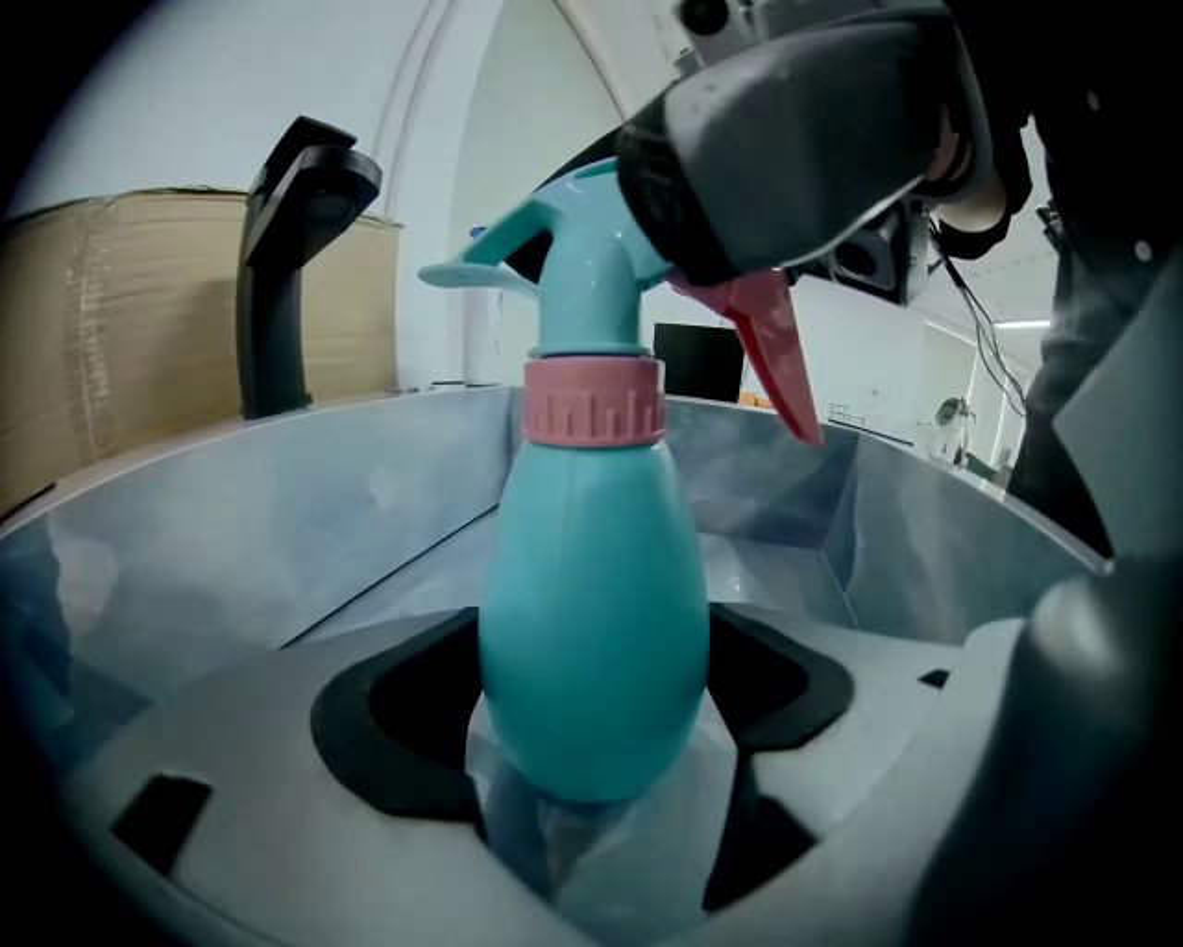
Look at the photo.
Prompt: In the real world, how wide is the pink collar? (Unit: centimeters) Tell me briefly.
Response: Best guess: 2.3 cm.

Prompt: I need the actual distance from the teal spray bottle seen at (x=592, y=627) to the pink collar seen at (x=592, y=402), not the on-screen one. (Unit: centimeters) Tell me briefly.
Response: Just about 5.8 cm.

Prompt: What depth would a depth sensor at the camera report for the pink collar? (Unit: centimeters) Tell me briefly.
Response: It's 6.7 cm away.

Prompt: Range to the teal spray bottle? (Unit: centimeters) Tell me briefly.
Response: Maybe 6.7 cm.

